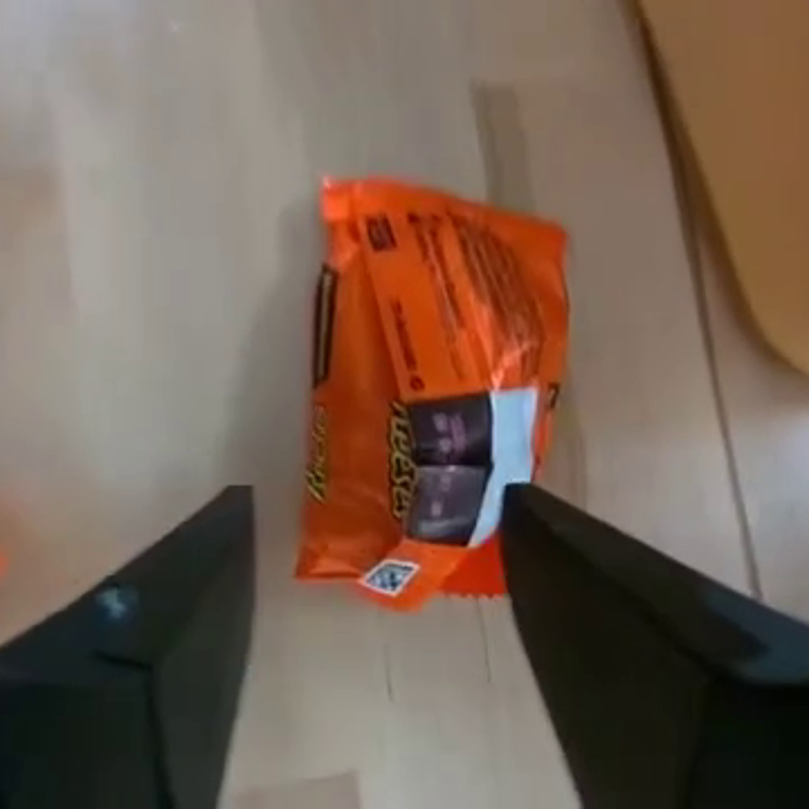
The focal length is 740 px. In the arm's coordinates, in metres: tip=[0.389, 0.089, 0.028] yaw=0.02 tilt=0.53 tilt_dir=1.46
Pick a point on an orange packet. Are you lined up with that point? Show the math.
Orange packet: pixel (430, 421)
Where the gripper would land: (382, 526)
Offset right in the image ≈ 0.007 m
Offset up in the image ≈ 0.018 m
Image right, in the arm's axes = (cos(yaw), sin(yaw)) = (cos(0.02), sin(0.02)) = (1.000, 0.020)
Image up, in the arm's axes = (-sin(yaw), cos(yaw)) = (-0.020, 1.000)
Move = offset right × image right + offset up × image up = 0.007 × (1.000, 0.020) + 0.018 × (-0.020, 1.000) = (0.007, 0.018) m
New position = tip + move = (0.389, 0.089) + (0.007, 0.018) = (0.396, 0.107) m
Distance to move = √(0.007² + 0.018²) = 0.019 m
Lined up (within 0.02 m)? 0.019 < 0.02, so yes
